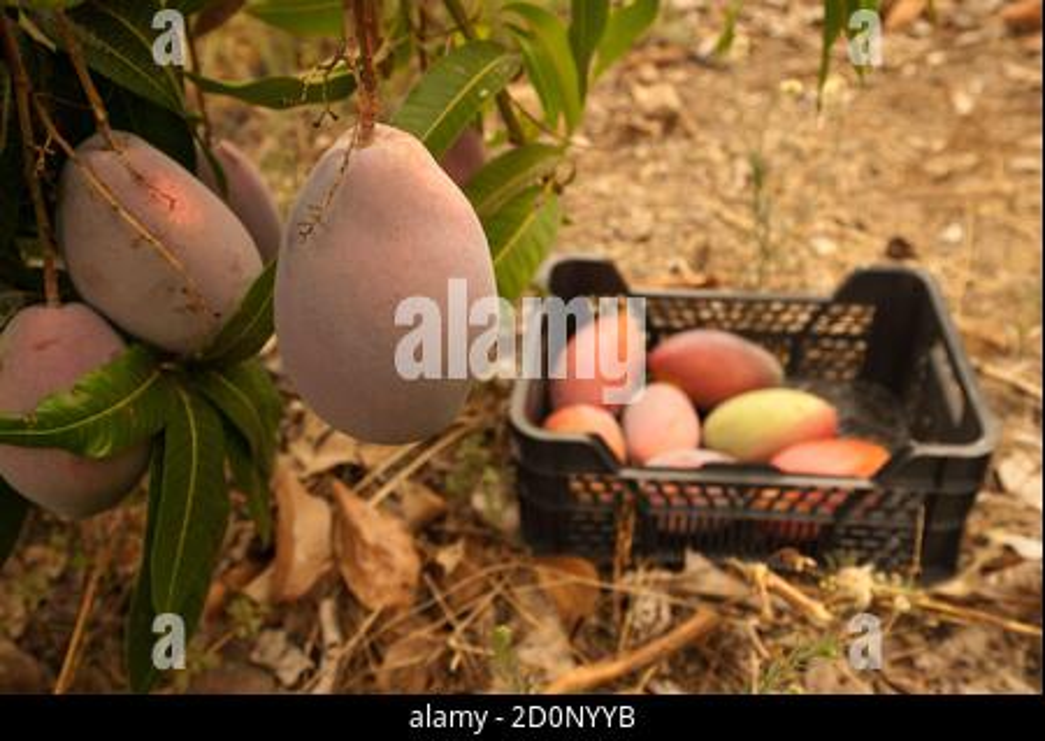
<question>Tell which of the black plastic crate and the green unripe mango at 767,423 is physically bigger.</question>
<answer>The black plastic crate.</answer>
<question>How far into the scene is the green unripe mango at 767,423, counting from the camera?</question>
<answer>About 5.2 feet.</answer>
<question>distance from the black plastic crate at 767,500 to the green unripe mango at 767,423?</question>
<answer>About 0.3 feet.</answer>
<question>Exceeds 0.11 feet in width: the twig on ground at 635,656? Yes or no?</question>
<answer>No.</answer>
